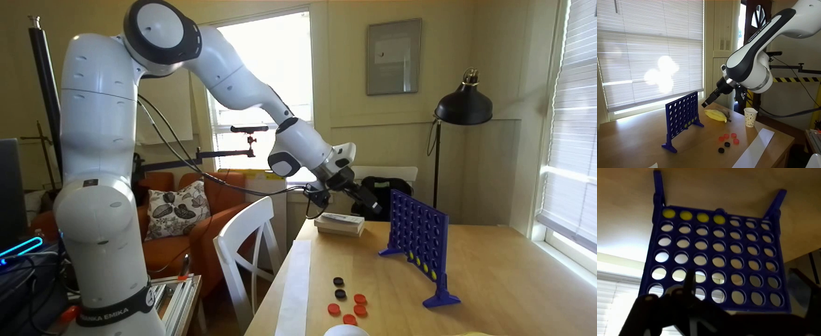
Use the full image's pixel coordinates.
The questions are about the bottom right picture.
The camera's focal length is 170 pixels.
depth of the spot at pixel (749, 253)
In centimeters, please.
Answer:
It's about 33.5cm away.
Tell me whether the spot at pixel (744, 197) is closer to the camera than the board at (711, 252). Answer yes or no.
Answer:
No.
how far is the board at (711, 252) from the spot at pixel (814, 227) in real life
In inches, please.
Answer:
Roughly 13.4in in a straight line.
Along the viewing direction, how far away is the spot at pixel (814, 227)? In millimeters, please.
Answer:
I'd estimate 484mm.
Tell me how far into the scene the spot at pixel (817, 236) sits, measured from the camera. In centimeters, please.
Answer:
52.0cm or so.
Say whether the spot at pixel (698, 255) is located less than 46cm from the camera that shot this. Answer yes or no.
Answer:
Yes.
